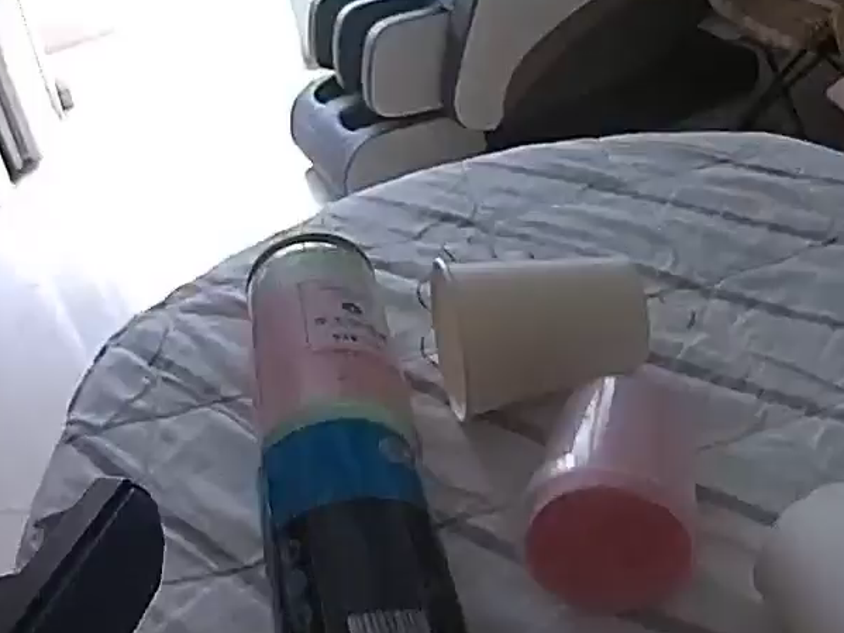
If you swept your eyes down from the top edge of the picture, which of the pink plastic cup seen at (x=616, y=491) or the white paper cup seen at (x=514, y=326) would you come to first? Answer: the white paper cup
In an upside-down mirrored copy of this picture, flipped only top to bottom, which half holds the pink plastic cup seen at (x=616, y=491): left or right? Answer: right
